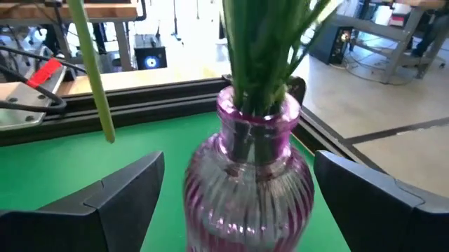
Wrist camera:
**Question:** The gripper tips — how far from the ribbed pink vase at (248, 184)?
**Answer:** 2.6cm

